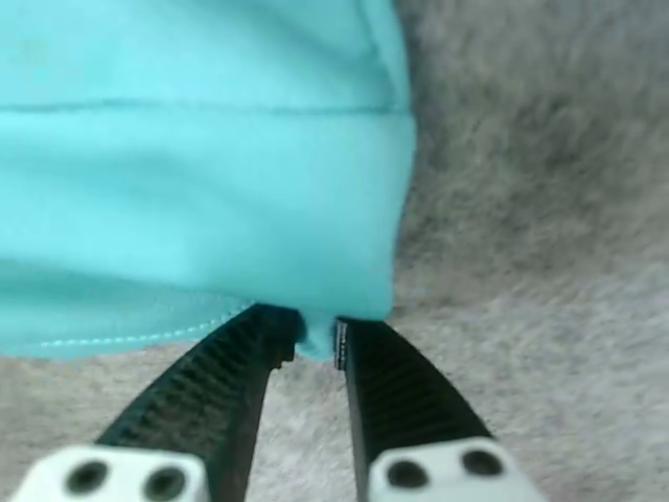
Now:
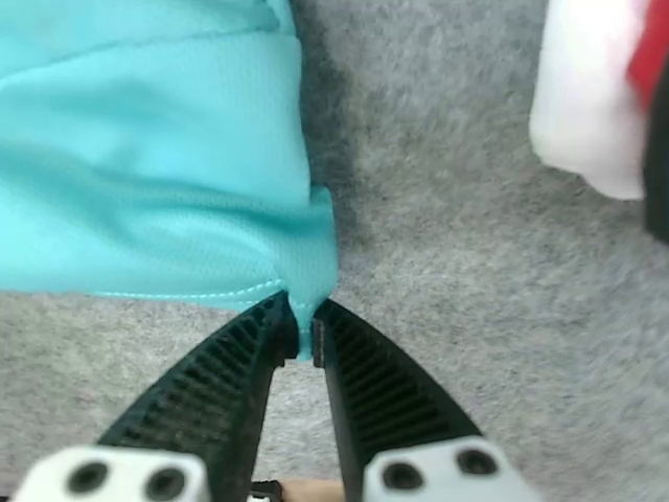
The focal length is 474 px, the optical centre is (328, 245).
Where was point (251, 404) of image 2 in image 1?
on the gripper
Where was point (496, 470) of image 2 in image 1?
on the gripper
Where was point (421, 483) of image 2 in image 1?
on the gripper
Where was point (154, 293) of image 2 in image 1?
hidden
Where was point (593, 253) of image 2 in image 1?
out of view
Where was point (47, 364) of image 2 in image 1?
hidden
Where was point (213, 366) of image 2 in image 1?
on the gripper
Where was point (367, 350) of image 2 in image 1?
on the gripper
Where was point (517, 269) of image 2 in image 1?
out of view
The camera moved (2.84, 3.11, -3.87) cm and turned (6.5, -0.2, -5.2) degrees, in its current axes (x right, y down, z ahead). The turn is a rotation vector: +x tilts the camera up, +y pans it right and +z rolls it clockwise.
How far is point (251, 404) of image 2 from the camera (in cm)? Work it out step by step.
Match in image 1: it moves with the camera, so can't triangulate
Depth by eye ≈ 9.4 cm
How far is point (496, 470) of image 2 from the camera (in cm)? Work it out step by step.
Match in image 1: it moves with the camera, so can't triangulate
Depth by eye ≈ 7.5 cm
